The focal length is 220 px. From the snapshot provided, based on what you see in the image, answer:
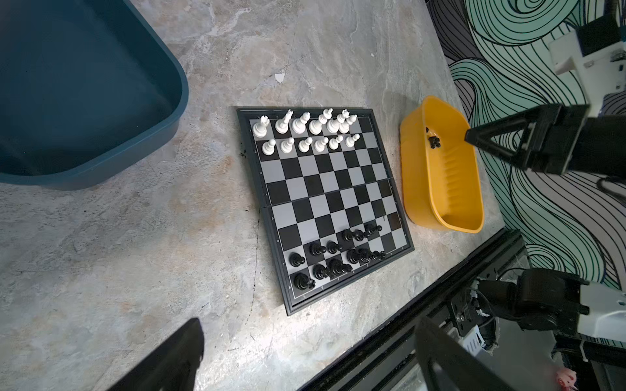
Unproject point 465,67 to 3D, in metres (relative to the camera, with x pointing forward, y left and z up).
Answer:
(0.663, -0.476, 0.378)

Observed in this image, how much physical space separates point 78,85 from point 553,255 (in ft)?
3.28

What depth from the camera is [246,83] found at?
0.32m

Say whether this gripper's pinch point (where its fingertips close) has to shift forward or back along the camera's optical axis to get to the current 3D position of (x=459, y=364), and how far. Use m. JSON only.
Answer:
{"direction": "back", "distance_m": 0.027}

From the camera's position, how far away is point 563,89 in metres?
0.52

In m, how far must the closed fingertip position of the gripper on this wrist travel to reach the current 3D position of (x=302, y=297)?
0.19

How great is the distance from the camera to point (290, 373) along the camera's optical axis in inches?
10.58

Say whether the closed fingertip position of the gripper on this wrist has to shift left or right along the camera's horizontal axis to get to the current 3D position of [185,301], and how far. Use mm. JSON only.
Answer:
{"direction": "left", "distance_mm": 130}

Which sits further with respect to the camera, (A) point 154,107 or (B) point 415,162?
(B) point 415,162

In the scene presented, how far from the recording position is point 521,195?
0.62m

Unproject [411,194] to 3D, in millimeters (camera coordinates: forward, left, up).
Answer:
(403, -190, 11)

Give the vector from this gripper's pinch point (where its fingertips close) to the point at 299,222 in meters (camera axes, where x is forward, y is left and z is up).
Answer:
(0.197, 0.010, 0.025)

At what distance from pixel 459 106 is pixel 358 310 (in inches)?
23.98

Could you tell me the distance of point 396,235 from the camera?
0.37 meters

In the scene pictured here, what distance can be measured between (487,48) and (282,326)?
0.84 m

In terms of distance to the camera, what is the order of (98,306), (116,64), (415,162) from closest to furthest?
(98,306) → (116,64) → (415,162)

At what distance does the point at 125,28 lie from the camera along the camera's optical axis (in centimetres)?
22.3

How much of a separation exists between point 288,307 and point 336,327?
3.68 inches

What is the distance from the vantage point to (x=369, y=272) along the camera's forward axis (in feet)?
1.07

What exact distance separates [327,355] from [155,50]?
0.39m

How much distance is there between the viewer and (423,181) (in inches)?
14.86

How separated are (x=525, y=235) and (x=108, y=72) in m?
0.95

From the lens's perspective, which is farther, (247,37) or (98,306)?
(247,37)

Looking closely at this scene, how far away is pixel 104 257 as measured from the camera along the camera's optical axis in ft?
0.69

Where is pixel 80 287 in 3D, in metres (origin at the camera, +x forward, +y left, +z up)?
(0.200, 0.208, -0.074)

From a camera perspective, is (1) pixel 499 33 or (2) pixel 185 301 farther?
(1) pixel 499 33

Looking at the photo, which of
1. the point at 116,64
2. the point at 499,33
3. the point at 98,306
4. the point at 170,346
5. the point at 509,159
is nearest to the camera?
the point at 170,346
